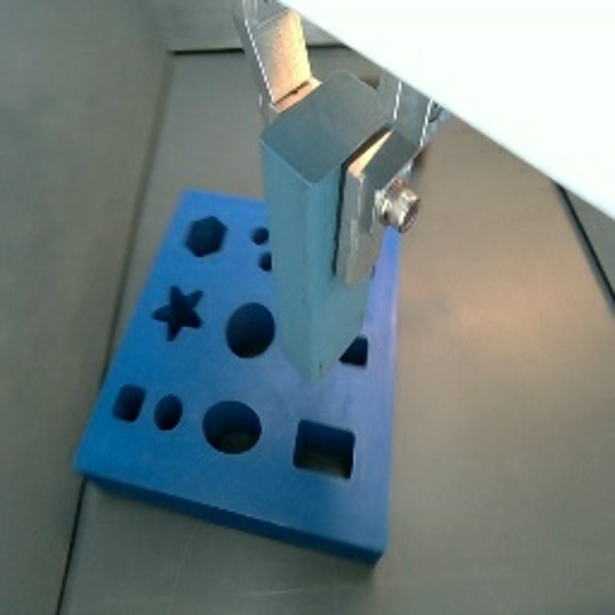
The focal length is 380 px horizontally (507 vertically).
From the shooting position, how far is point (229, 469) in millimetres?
270

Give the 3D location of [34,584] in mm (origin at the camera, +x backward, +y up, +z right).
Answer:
(-265, -147, -189)

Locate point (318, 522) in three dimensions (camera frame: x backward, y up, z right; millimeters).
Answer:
(-254, -108, 12)

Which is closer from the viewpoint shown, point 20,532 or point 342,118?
point 342,118

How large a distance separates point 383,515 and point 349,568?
5.5 centimetres

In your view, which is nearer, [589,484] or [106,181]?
[589,484]

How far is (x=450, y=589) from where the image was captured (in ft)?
0.91

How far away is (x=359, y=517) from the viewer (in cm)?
25.5

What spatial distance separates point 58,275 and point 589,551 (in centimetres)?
48.5

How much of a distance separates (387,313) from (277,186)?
0.714 ft

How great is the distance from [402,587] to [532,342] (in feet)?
0.73

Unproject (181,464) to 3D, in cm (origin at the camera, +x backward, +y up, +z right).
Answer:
(-27.1, -8.4, -8.6)

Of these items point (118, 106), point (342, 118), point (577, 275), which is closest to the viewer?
point (342, 118)

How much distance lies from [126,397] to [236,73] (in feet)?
1.45

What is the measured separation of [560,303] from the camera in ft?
1.28

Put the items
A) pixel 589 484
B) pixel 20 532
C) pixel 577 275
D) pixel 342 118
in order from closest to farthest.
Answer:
pixel 342 118 → pixel 20 532 → pixel 589 484 → pixel 577 275

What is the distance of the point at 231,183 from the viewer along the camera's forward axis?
476 millimetres

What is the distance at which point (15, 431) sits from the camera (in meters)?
0.28

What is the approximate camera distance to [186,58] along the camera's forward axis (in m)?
0.61

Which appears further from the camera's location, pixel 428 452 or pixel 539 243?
pixel 539 243

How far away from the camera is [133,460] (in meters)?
0.27

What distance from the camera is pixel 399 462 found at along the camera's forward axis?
320mm

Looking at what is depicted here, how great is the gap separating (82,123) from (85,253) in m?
0.13
